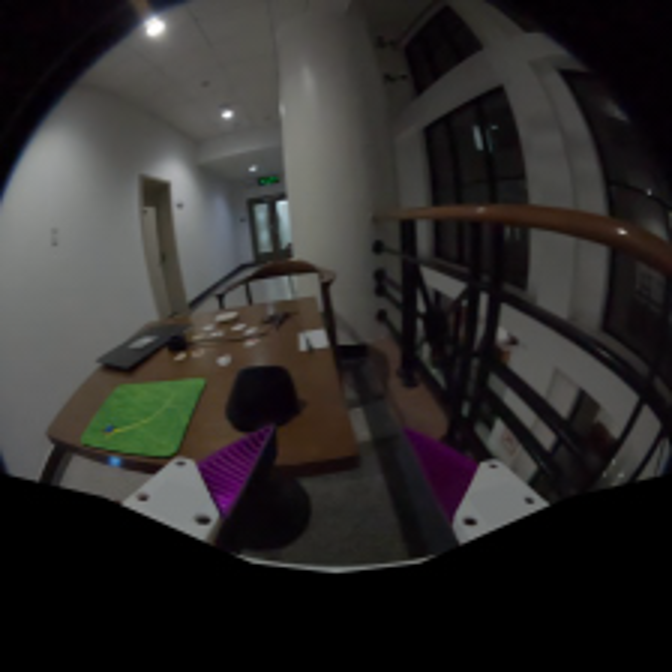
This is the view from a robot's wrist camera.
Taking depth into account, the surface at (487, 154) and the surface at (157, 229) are 18.1 feet apart.
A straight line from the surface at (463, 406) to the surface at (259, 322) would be 2.6 feet long.
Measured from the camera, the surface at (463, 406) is 2.9 feet away.
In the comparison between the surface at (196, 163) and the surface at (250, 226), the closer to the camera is the surface at (196, 163).
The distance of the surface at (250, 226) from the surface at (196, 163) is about 9.1 feet.
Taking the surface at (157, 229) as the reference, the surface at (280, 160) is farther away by 5.5 feet.
